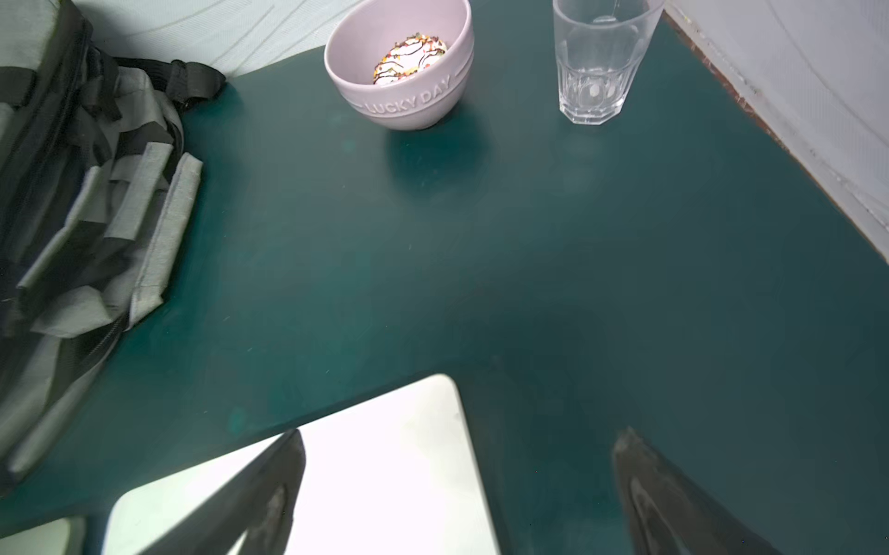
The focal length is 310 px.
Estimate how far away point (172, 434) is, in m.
0.212
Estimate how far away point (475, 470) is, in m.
0.167
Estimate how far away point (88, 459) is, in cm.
21.7
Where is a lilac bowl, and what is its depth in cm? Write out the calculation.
Location: (405, 105)
Opposite edges: (325, 64), (471, 64)
Size in the image = 471 - 325 = 146 px
Physical size ≈ 11.3 cm
Depth = focal length × physical size / size in the image = 310 × 11.3 / 146 = 24.0 cm
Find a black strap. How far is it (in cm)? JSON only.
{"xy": [190, 82], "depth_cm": 36.5}
